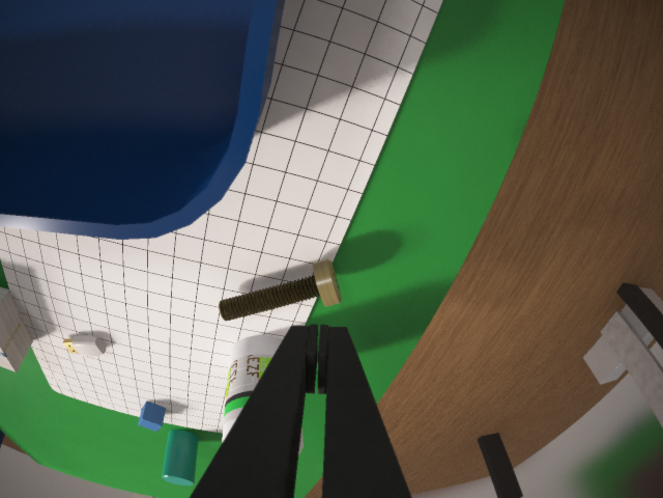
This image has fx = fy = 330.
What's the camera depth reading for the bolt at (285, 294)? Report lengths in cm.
16.1 centimetres
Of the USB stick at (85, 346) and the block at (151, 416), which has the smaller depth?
the USB stick
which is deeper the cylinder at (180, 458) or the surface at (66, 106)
the cylinder at (180, 458)
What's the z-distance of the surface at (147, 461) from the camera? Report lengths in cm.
33.0 centimetres
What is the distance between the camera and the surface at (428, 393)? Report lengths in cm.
188.8 centimetres
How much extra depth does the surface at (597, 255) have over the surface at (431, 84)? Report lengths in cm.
128.4 centimetres
